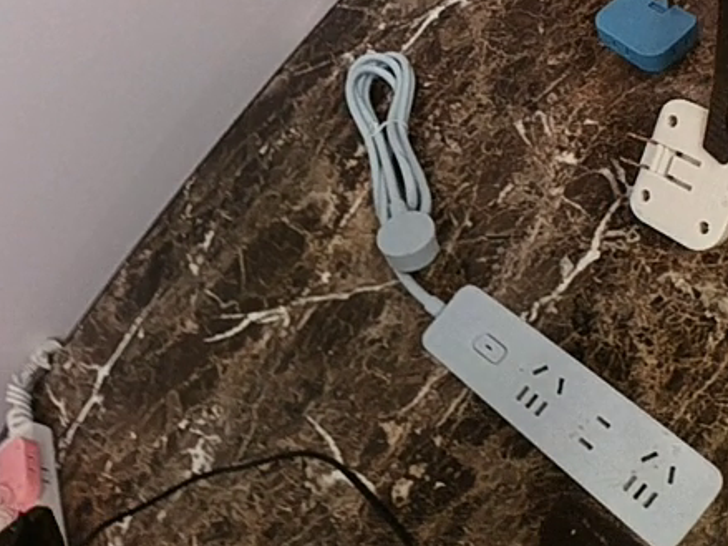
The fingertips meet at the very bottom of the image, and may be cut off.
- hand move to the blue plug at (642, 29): right 23 cm / up 9 cm / forward 28 cm
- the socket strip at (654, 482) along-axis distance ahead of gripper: 7 cm
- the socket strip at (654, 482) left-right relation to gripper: right
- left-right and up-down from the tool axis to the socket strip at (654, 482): right 15 cm / down 9 cm
